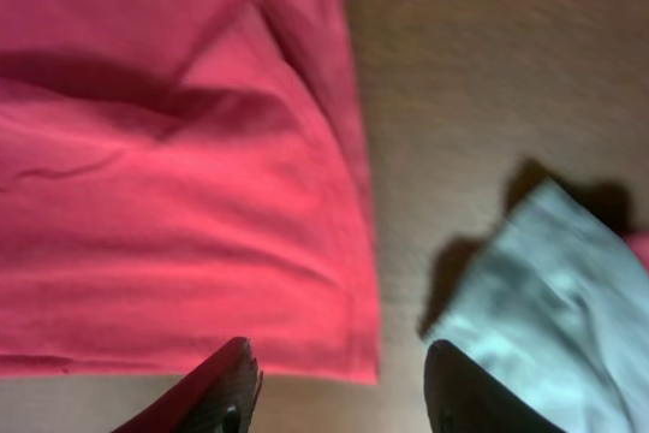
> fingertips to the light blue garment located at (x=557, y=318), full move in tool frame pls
The hand-frame displacement from the fingertips to the light blue garment located at (x=557, y=318) is 90 millimeters to the right, 34 millimeters down and 57 millimeters forward.
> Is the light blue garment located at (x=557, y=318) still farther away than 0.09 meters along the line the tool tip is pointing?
Nope.
